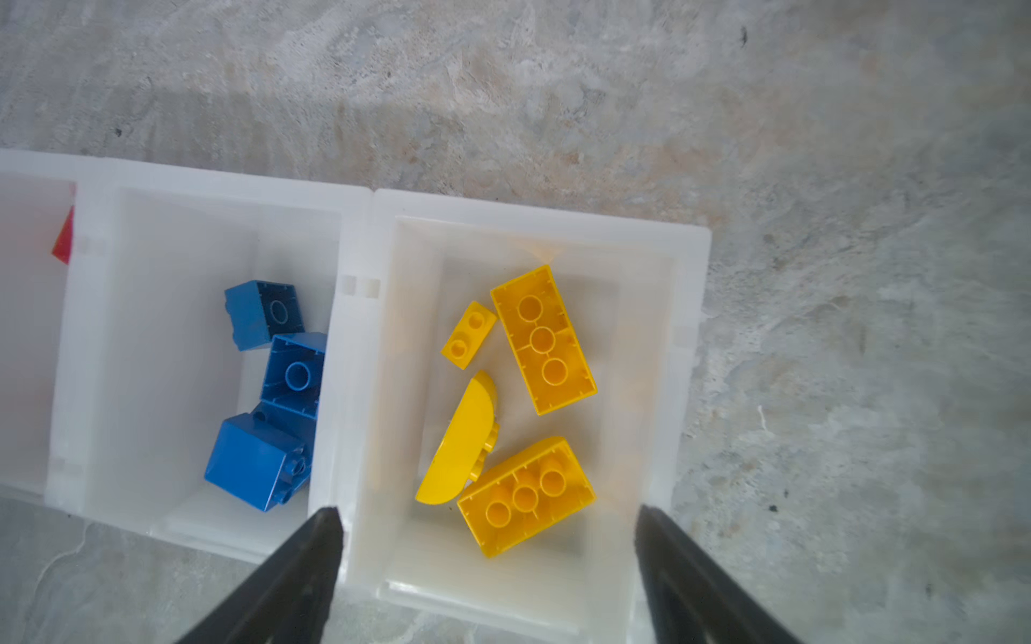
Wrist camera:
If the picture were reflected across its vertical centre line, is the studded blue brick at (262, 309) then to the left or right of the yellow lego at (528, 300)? right
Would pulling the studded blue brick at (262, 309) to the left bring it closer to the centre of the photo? no
